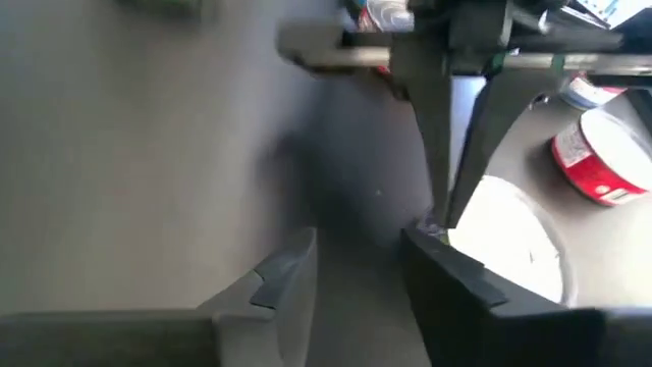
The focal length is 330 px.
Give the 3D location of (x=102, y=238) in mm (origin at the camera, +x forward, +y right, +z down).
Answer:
(145, -102, 24)

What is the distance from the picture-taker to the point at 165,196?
0.165 m

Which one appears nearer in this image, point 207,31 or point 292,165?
point 292,165

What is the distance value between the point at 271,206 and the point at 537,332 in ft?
0.493

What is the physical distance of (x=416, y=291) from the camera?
0.091 meters

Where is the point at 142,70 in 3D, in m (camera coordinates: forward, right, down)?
(0.199, -0.115, -0.069)

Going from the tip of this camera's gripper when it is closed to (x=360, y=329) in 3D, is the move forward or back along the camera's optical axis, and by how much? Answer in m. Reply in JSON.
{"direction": "forward", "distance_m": 0.054}

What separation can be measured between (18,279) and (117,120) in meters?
0.087

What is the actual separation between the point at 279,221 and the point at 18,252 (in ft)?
0.359

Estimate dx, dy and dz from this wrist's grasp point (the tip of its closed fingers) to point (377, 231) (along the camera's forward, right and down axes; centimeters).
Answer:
(8.8, 1.7, 1.0)

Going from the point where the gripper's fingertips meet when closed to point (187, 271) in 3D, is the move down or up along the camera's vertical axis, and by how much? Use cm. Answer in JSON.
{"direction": "down", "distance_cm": 2.1}

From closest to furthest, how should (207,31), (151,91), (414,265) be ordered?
(414,265) < (151,91) < (207,31)

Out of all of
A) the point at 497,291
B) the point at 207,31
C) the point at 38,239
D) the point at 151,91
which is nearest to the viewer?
the point at 497,291

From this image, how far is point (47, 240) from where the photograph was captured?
0.138 meters

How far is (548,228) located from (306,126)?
7.90 inches

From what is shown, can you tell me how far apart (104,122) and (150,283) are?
0.092m

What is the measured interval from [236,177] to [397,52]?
4.16 inches

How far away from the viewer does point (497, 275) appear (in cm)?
7.1

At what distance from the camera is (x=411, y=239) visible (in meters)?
0.095

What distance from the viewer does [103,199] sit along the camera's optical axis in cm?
15.4

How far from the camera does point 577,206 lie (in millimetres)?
281

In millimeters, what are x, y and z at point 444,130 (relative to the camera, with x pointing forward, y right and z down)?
(151, 52, -24)

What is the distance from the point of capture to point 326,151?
0.216 meters

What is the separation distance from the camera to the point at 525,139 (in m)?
0.307

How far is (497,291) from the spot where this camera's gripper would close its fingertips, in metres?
0.050

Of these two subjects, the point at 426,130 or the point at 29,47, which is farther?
the point at 29,47

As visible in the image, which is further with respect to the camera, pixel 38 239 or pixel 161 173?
pixel 161 173
